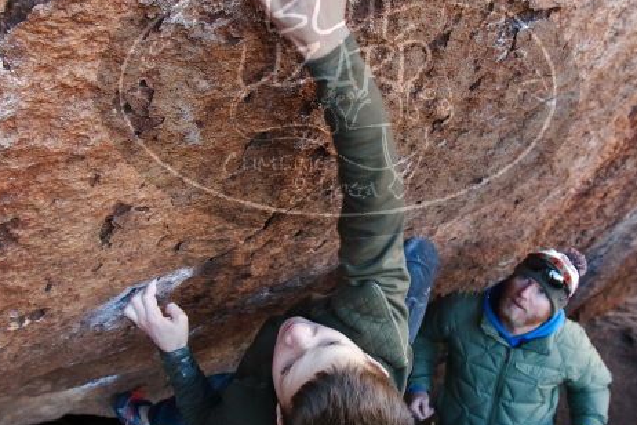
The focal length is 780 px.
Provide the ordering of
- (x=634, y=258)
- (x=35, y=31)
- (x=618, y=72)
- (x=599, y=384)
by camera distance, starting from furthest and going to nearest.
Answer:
(x=634, y=258) → (x=599, y=384) → (x=618, y=72) → (x=35, y=31)

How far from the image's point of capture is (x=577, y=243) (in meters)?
4.01

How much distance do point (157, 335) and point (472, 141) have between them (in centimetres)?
125

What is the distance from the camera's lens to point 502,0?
2.13 metres

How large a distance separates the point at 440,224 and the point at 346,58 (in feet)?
5.03

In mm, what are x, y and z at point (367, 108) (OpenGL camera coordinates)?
(124, 262, -1965)

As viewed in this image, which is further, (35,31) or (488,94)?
(488,94)

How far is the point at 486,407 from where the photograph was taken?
3252 mm

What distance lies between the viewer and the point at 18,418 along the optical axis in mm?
3283

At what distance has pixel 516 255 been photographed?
3.82m

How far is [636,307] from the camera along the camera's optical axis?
5.28 m

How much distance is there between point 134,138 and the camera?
1946 mm

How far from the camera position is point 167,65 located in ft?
5.93

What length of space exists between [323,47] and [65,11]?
1.84 ft

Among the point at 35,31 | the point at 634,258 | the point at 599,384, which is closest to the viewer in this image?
the point at 35,31

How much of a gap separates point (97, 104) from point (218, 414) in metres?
1.15

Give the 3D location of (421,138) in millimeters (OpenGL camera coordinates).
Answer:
(336, 240, -2528)

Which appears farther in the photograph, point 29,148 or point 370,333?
point 370,333

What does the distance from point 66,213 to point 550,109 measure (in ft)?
5.58

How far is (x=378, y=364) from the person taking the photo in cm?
216

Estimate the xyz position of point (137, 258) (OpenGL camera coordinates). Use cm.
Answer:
(-56, -14, -241)

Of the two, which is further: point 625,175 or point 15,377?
point 625,175

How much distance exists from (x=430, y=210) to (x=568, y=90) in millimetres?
702
